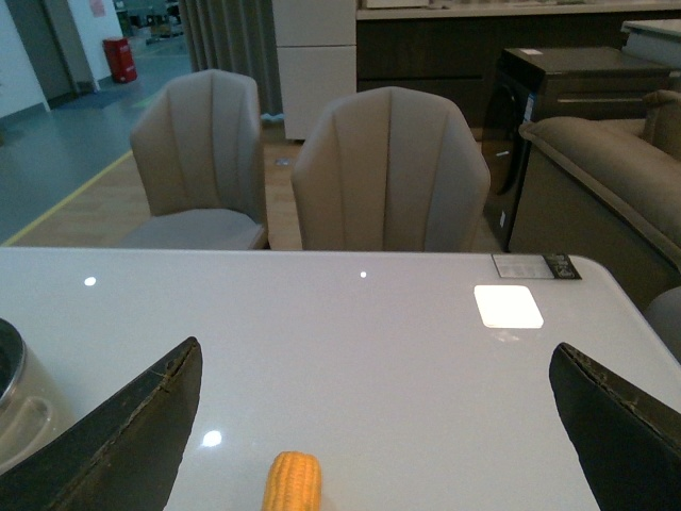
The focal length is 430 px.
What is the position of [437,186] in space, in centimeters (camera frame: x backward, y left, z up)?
(-103.3, -23.6, 18.0)

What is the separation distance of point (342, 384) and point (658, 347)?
452 mm

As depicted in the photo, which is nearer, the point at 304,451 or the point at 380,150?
the point at 304,451

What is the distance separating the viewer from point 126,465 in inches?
2.77

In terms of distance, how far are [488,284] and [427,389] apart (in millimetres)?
263

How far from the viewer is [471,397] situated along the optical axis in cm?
52.2

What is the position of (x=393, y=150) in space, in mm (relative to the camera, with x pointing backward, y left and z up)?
(-1037, -128, 269)

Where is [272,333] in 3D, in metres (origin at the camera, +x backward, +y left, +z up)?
(-0.627, 0.100, -0.108)

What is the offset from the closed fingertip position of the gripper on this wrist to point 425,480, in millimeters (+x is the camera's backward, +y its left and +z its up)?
(-330, -78, -203)

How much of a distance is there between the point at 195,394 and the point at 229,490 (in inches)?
15.06

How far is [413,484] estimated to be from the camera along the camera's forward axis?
1.398ft

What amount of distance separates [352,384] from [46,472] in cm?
50.0

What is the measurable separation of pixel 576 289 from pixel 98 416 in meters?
0.770

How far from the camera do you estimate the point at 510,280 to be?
72.7 cm

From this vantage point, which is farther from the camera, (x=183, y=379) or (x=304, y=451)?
(x=304, y=451)

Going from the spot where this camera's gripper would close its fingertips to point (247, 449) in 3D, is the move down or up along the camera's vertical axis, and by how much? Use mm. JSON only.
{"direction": "down", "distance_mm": 183}

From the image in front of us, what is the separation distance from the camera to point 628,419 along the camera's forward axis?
76mm

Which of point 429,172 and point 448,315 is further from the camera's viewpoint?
point 429,172

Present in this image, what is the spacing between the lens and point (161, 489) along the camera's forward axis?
3.24 inches

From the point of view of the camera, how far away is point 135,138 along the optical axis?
4.462ft

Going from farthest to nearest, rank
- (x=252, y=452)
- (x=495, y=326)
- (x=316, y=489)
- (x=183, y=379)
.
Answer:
(x=495, y=326) > (x=252, y=452) > (x=316, y=489) > (x=183, y=379)

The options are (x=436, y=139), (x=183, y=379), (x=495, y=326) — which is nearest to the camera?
(x=183, y=379)

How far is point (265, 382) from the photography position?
1.788 feet

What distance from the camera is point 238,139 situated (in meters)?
1.314

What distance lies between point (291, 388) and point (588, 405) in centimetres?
48.5

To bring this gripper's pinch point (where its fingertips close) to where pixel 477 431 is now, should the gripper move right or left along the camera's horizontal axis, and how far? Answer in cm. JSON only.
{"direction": "right", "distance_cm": 14.8}

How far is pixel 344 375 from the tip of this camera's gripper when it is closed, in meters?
0.473
